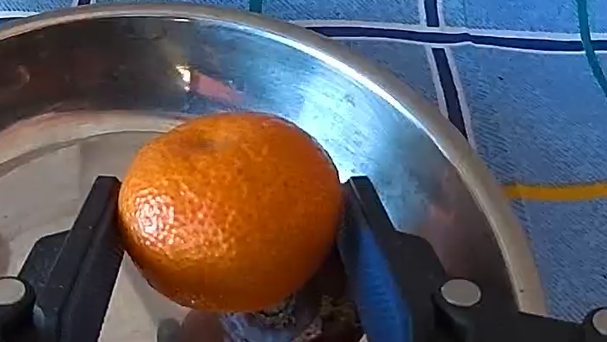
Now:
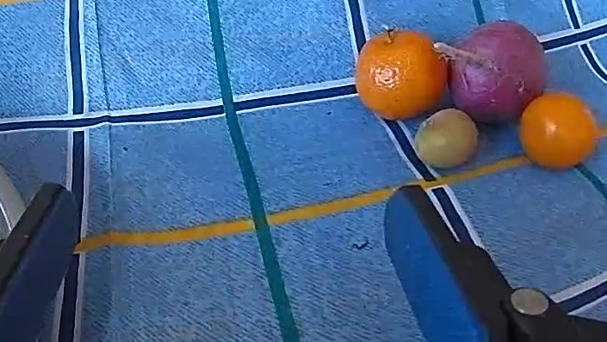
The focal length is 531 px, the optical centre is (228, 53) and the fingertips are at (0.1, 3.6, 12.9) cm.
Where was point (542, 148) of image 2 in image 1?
out of view
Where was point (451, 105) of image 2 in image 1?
out of view
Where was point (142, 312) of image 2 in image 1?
[566, 285]
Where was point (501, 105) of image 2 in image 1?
out of view
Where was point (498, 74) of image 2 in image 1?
out of view
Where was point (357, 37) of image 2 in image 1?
out of view
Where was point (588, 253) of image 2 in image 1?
out of view
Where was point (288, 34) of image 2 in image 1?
out of view
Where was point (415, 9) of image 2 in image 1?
out of view
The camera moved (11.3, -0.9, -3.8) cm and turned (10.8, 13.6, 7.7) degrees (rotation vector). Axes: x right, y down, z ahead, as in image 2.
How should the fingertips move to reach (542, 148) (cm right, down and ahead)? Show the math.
Same point in image 1: out of view, so can't triangulate
Depth by eye: about 20.6 cm
Right of the camera: about 14.2 cm
Down from the camera: about 4.3 cm
Offset = (right, down, depth) - fingertips = (14.2, 4.3, 20.6) - (0.1, 3.6, 12.9) = (14.1, 0.7, 7.7) cm
Is that point where the fingertips would close? no
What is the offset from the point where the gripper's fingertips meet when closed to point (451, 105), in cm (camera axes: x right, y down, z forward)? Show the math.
Same point in image 1: out of view, so can't triangulate
Depth by eye: about 25.2 cm
Right of the camera: about 11.4 cm
Down from the camera: about 2.6 cm
Offset = (right, down, depth) - fingertips = (11.4, 2.6, 25.2) - (0.1, 3.6, 12.9) = (11.3, -1.0, 12.3) cm
Is that point where the fingertips would close? no
